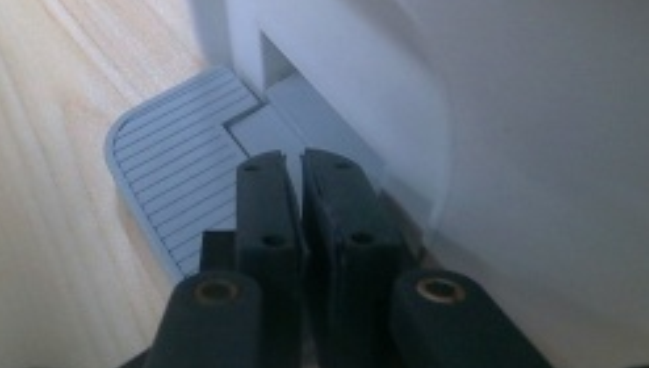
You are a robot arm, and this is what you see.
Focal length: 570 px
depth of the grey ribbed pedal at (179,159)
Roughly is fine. approximately 12cm
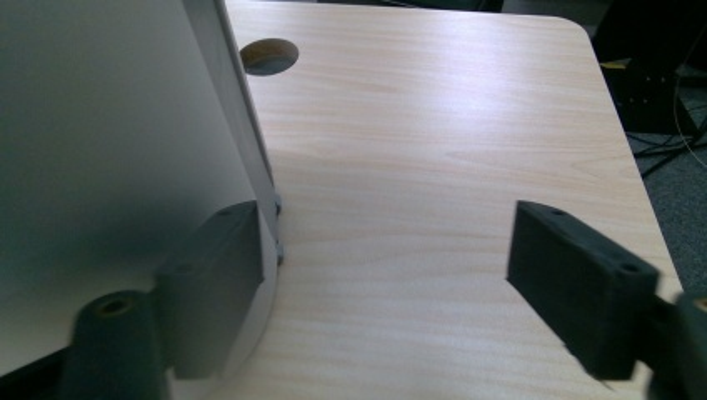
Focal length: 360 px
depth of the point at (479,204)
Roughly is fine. approximately 20cm
